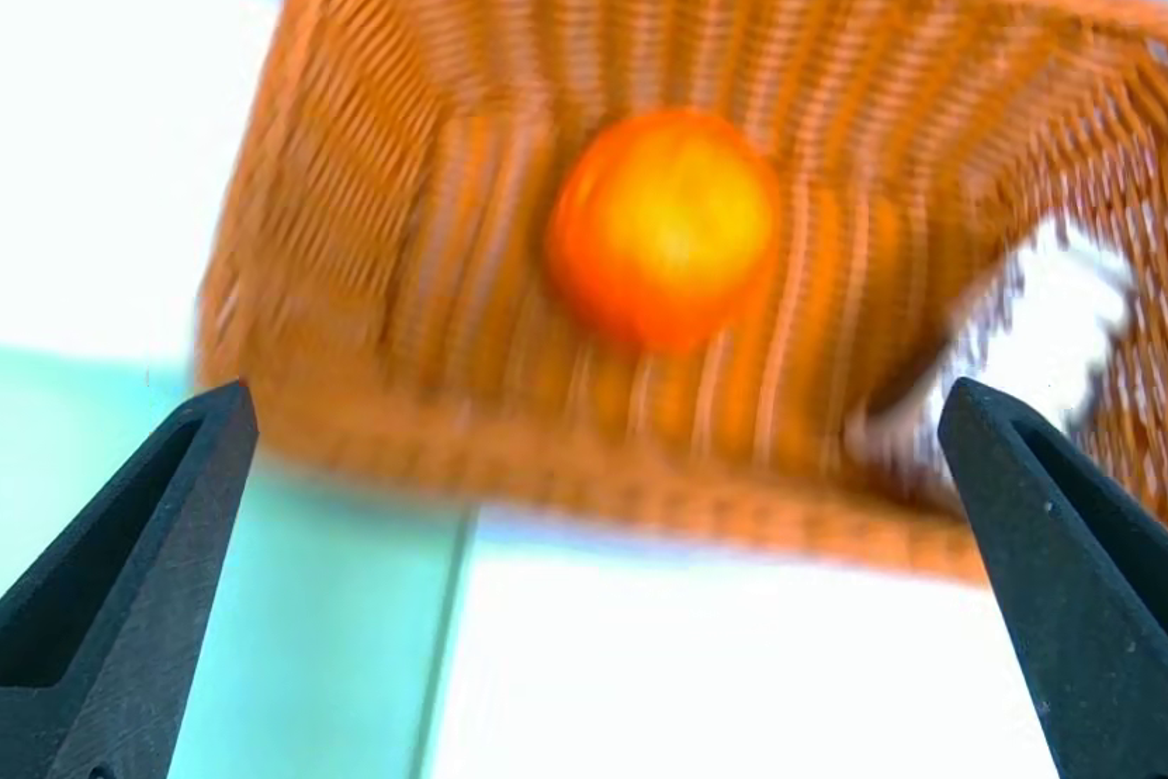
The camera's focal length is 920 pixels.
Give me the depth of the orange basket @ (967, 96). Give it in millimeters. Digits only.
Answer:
315
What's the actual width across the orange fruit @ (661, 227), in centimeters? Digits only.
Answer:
7.8
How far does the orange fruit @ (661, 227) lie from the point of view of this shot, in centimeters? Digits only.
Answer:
28.8
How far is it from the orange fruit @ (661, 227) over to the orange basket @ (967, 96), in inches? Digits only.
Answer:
4.9
